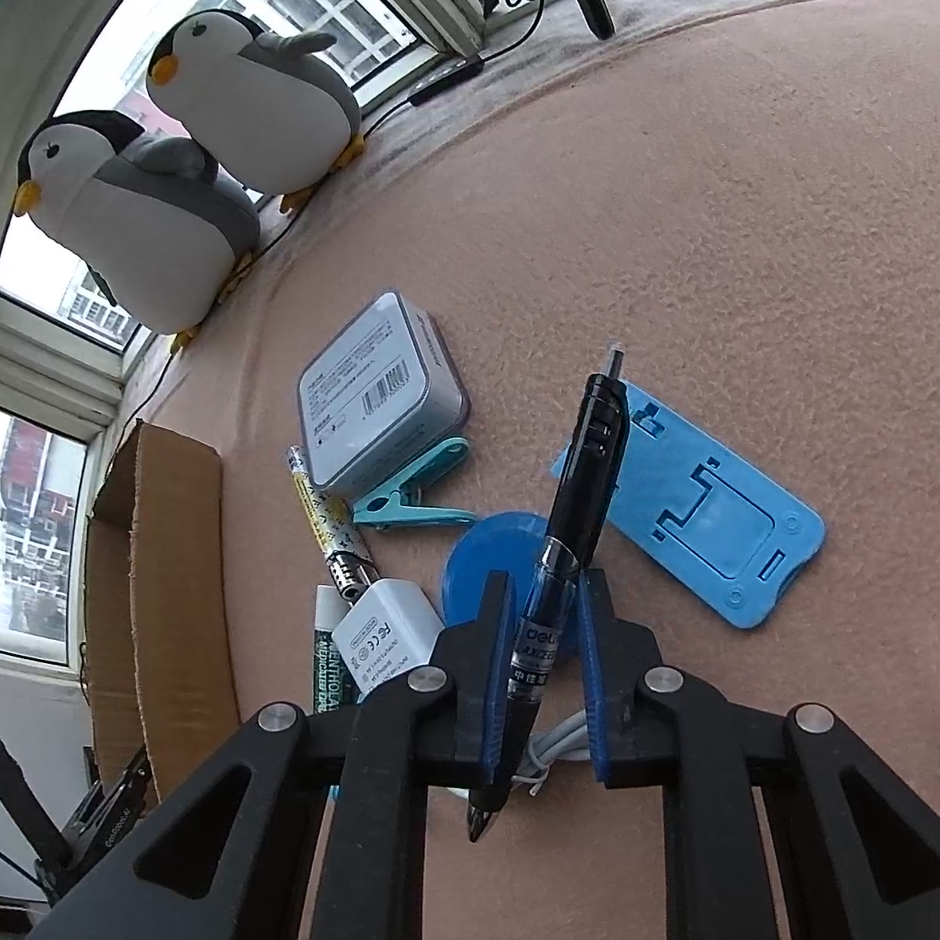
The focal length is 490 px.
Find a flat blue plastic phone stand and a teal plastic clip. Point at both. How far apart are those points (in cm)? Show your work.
Flat blue plastic phone stand: pixel (690, 514), depth ≈ 12.8 cm
Teal plastic clip: pixel (415, 494), depth ≈ 17.6 cm
Offset in the image plane ≈ 8.7 cm
Depth offset = 17.6 − 12.8 = 4.8 cm
Total distance = √(offset in the image plane² + depth offset²) = √(8.7² + 4.8²) = 9.9 cm
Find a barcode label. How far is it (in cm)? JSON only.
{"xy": [376, 391], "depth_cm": 17.7}
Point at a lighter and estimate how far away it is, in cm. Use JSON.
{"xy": [324, 522], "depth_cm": 17.6}
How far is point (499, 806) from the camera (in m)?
0.11
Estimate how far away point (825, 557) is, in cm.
11.3
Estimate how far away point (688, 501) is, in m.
0.13
